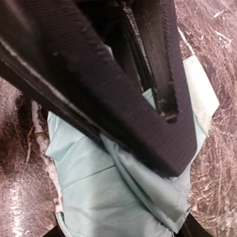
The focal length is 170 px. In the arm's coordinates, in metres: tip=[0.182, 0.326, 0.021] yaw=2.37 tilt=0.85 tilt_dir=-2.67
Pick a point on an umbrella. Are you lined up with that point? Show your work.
Umbrella: pixel (102, 187)
Spot straight below the gripper: (128, 204)
Error right in the image ~ -0.025 m
Error up in the image ~ 0.014 m
Image right, in the arm's axes = (cos(yaw), sin(yaw)) = (cos(2.37), sin(2.37)) = (-0.717, 0.697)
Image up, in the arm's axes = (-sin(yaw), cos(yaw)) = (-0.697, -0.717)
Move = error right * image right + error up * image up = -0.025 * (-0.717, 0.697) + 0.014 * (-0.697, -0.717) = (0.008, -0.027) m
Goal = tip + move = (0.182, 0.326) + (0.008, -0.027) = (0.190, 0.299) m
Length of the move = sqrt(0.008**2 + (-0.027)**2) = 0.028 m
Lined up (within 0.02 m)? 0.028 >= 0.02, so no
